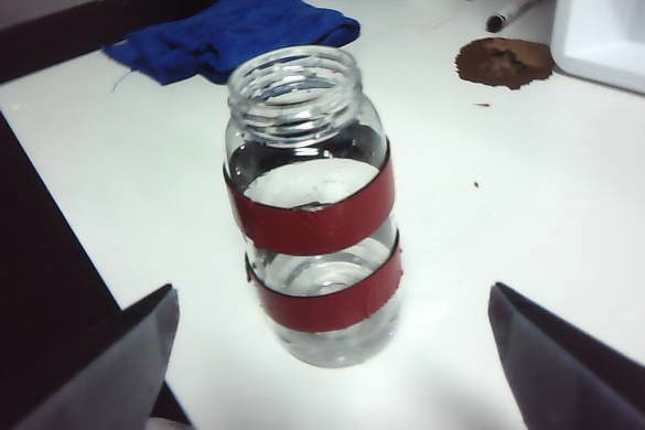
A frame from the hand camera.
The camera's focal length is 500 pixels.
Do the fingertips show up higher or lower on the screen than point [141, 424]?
higher
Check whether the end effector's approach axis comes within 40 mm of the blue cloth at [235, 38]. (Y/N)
N
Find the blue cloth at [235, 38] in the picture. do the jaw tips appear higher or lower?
lower
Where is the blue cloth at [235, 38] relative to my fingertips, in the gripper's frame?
80 mm left, 59 mm down, 387 mm forward
